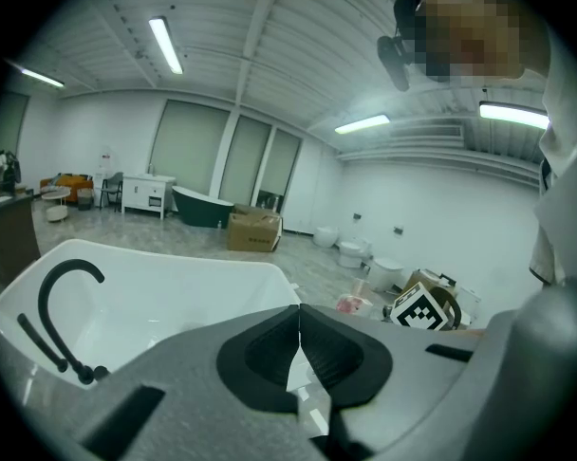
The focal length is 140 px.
Which is nearer to us in this shot, the spot at (206, 220) or the spot at (328, 193)? -> the spot at (206, 220)
What distance is there between the spot at (279, 152) and the spot at (237, 216)? Say it as you would aloud. -> two hundred thirty-six centimetres
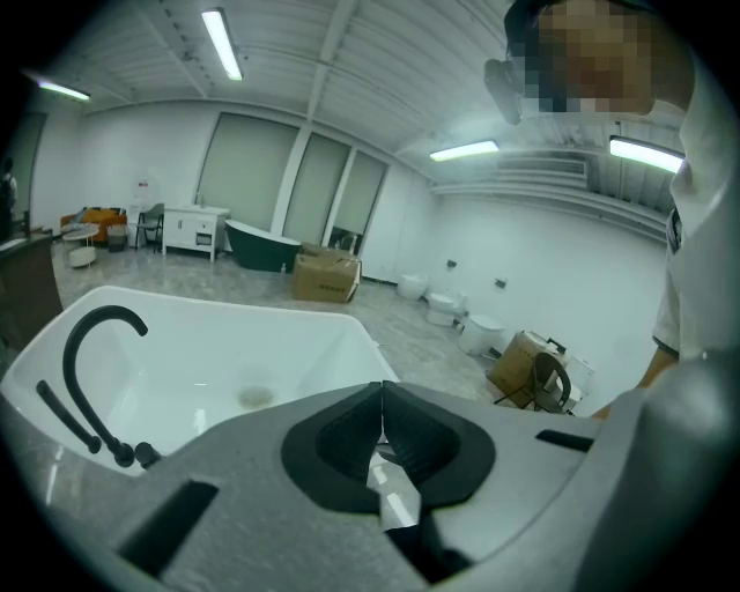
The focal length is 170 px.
Which is nearer to us in this shot, the spot at (528, 343) or the spot at (256, 286)? -> the spot at (528, 343)
What distance is there between the spot at (340, 143) and the spot at (528, 343)? Say it as you would aloud. -> four hundred seventy-four centimetres
